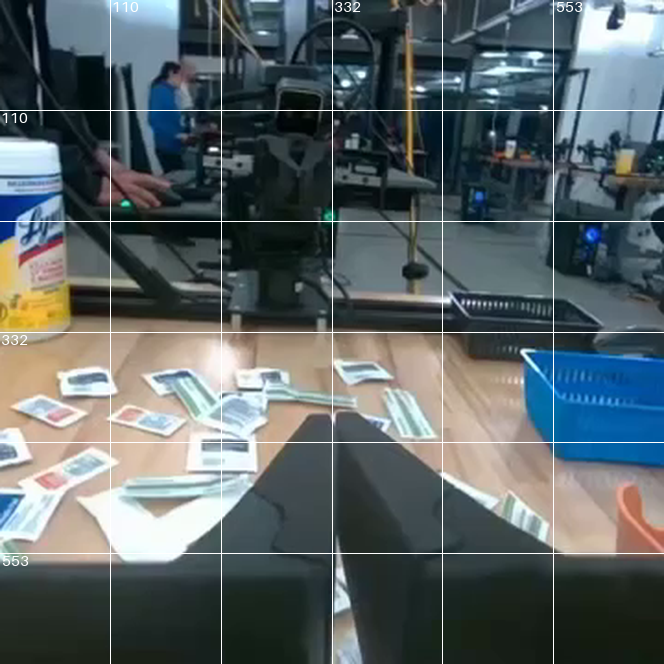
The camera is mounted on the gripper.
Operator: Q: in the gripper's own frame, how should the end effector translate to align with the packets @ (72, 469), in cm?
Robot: left by 16.0 and down by 18.6
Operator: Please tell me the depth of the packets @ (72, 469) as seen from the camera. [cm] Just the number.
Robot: 43.0
